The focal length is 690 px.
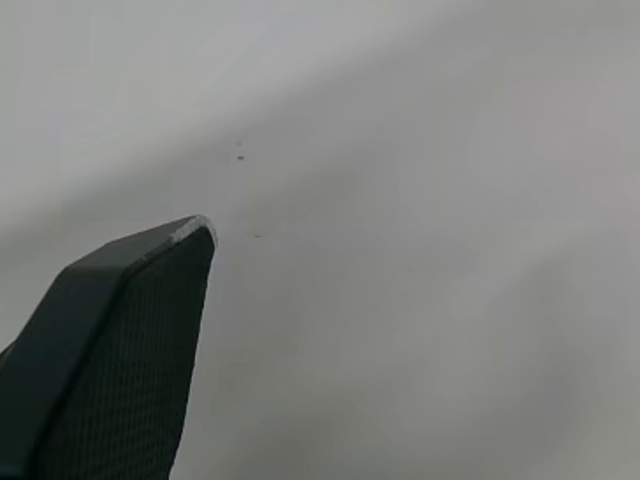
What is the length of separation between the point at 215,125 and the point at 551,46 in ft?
0.237

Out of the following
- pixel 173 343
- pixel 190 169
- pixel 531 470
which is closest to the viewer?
pixel 173 343

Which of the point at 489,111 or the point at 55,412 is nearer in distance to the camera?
the point at 55,412

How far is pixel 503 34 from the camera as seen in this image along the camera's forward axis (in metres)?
0.140

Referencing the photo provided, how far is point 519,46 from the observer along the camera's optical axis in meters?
0.140

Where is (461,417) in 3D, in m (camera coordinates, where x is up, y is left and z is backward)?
(-0.031, -0.024, -0.119)

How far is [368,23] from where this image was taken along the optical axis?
140mm

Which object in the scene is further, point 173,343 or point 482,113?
point 482,113

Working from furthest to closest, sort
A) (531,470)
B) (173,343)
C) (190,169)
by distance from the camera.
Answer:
(190,169)
(531,470)
(173,343)

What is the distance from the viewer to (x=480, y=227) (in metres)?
0.131

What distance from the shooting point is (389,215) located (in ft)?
0.436

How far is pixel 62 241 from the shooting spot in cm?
13.2

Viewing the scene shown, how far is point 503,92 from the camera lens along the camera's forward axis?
13.8cm

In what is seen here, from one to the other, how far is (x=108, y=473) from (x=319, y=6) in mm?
102

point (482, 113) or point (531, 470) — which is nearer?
point (531, 470)

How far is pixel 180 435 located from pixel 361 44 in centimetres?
8.5

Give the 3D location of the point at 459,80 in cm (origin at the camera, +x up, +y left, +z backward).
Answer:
(3.3, -2.9, -13.8)

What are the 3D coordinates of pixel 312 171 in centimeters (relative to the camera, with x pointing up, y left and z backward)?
(1.3, 0.2, -13.5)

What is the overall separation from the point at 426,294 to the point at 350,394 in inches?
0.92

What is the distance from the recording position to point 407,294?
5.05 inches

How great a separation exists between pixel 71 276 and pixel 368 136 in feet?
0.246

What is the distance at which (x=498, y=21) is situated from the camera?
0.140m
